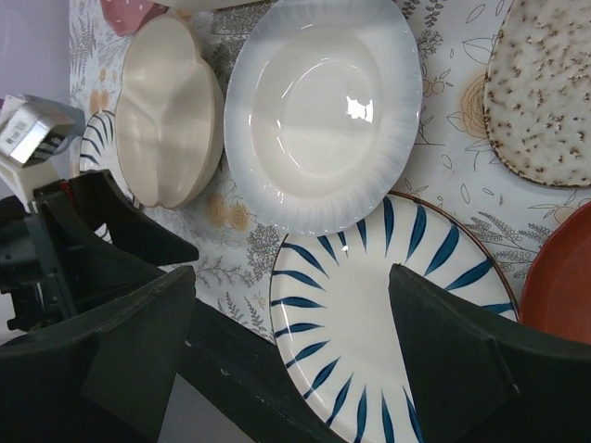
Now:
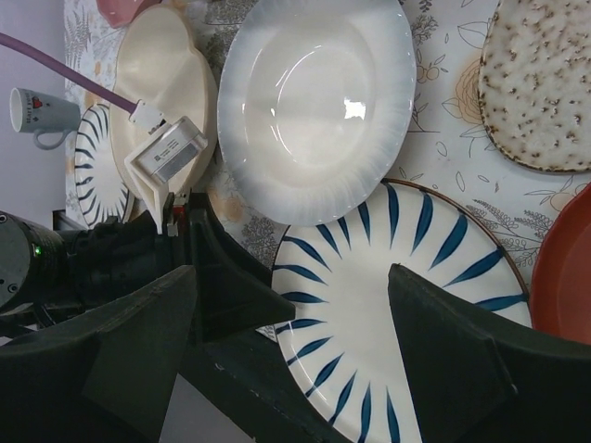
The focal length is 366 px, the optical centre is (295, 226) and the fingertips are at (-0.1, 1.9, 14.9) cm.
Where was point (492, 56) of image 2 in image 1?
[496, 73]
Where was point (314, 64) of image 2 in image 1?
[321, 76]
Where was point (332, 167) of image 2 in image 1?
[339, 178]
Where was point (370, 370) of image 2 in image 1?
[367, 372]
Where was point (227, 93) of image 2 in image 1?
[234, 103]
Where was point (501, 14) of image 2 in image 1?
[506, 32]
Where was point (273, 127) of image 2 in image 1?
[279, 138]
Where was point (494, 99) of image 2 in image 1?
[498, 114]
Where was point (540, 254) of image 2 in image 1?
[534, 264]
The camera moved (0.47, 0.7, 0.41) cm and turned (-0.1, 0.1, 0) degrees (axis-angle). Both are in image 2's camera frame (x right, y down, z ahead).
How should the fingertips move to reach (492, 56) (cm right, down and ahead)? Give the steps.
In image 1: (496, 73)
Lens distortion: small
Without the rotation = (496, 73) rotated by (0.1, -0.1, 0) degrees = (495, 72)
Disparity in y = 72 - 56 = 16 px
Pixels from centre = 72 - 226 = -154 px
Depth = (focal length · move down - pixels from centre · move ahead) / disparity = (366 · 0.7 - (-154) · 0.41) / 16 = (256.2 - (-63.14)) / 16 = 319.34 / 16 = 20.0 cm
Right of the camera ≈ 11.0 cm
Down from the camera ≈ -9.4 cm
From the fingertips = (right, down, depth) - fingertips = (11.0, -9.4, 20.0) - (-0.1, 1.9, 14.9) = (11.1, -11.3, 5.1) cm
Is that point where the fingertips would close? no
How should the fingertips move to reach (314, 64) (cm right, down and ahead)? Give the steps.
In image 1: (321, 76)
Lens distortion: small
Without the rotation = (321, 76) rotated by (0.1, -0.1, 0) degrees = (320, 75)
Disparity in y = 75 - 64 = 11 px
Pixels from centre = 75 - 226 = -151 px
Depth = (focal length · move down - pixels from centre · move ahead) / disparity = (366 · 0.7 - (-151) · 0.41) / 11 = (256.2 - (-61.91)) / 11 = 318.11 / 11 = 28.9 cm
Right of the camera = (x - centre x) · depth / focal length = (314 - 295) · 28.9 / 366 = 1.5 cm
Down from the camera = (y - centre y) · depth / focal length = (64 - 226) · 28.9 / 366 = -12.8 cm
From the fingertips = (right, down, depth) - fingertips = (1.5, -12.8, 28.9) - (-0.1, 1.9, 14.9) = (1.6, -14.7, 14.0) cm
Is that point where the fingertips would close? no
